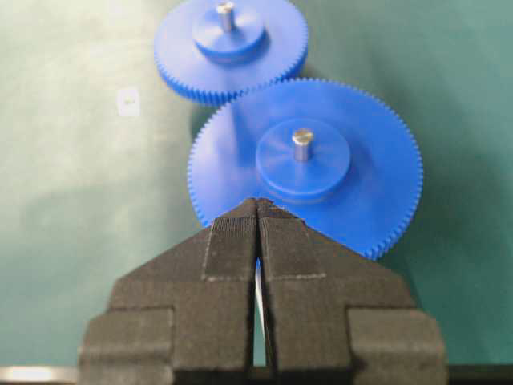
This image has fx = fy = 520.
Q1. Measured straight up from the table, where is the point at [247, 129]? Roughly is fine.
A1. Around 5 cm.

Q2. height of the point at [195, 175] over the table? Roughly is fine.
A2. Around 5 cm.

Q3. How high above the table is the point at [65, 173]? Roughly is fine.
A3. Around 0 cm.

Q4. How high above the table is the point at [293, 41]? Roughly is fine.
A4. Around 5 cm.

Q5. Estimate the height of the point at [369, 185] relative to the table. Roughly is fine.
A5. Around 5 cm.

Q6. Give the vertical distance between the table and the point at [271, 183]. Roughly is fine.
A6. Around 6 cm.

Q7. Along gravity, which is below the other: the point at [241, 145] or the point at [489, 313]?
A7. The point at [489, 313].

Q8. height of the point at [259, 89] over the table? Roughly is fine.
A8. Around 5 cm.

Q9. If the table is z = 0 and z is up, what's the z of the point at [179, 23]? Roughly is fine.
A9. Around 5 cm.

